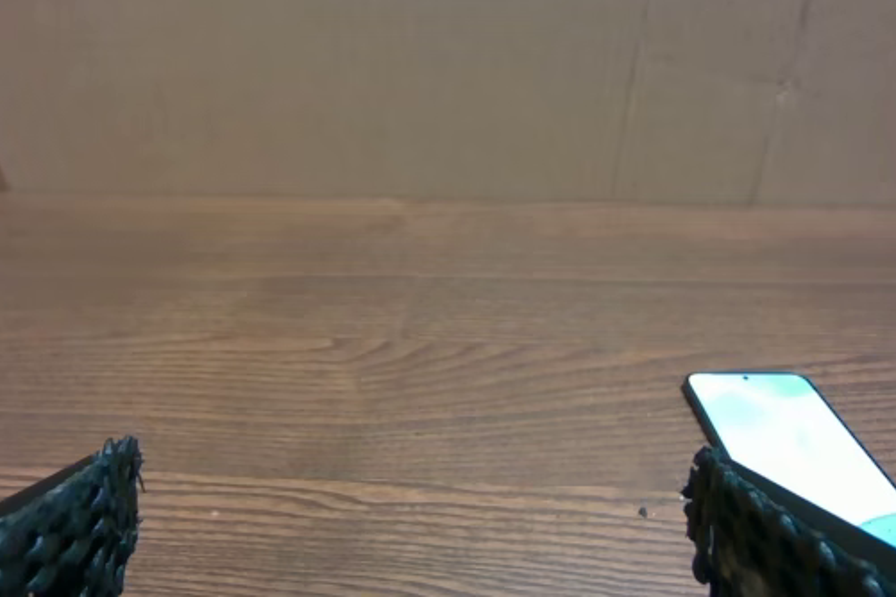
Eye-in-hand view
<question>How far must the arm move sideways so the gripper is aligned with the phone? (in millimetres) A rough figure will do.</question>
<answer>right 195</answer>
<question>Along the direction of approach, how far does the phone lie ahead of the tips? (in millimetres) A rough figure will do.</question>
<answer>183</answer>
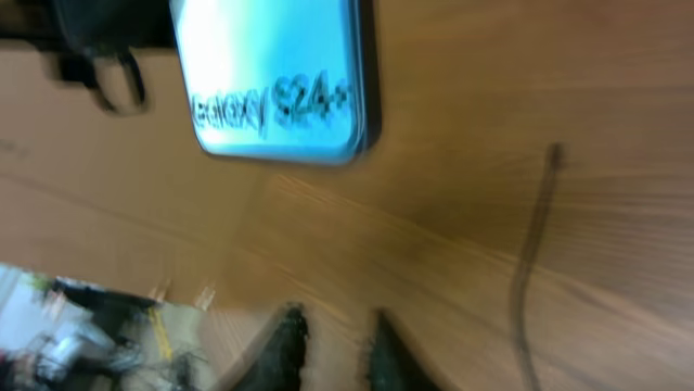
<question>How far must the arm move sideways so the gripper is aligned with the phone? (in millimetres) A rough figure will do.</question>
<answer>left 14</answer>
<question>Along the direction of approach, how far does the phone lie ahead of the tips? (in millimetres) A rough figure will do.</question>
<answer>11</answer>
